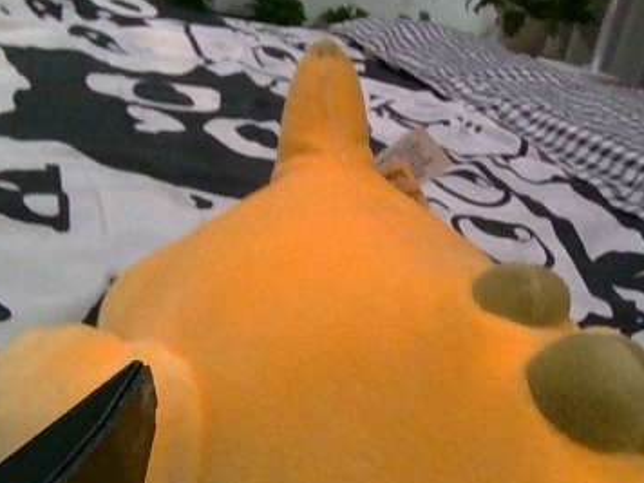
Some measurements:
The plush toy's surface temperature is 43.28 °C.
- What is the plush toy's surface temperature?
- 43.28 °C
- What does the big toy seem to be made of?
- Soft plush fabric
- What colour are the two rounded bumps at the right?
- Olive green-brown
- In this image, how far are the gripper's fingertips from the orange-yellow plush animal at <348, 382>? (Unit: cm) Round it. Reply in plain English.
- About 4 cm straight-line.
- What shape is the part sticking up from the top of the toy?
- It is a tapered cone with a rounded tip.
